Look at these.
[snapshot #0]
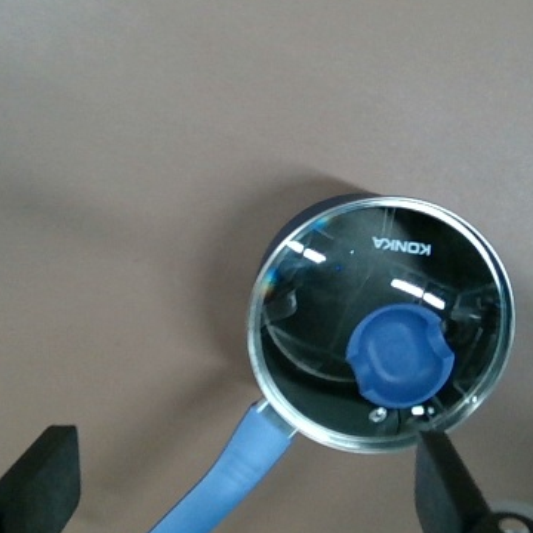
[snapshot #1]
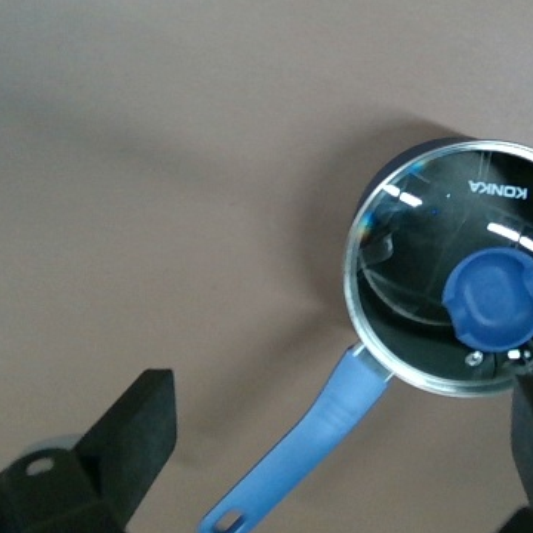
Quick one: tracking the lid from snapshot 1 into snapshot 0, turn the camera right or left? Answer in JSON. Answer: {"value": "left"}
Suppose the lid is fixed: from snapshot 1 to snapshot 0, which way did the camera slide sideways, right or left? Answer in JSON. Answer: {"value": "right"}
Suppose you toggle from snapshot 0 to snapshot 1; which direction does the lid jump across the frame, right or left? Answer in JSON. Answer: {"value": "right"}
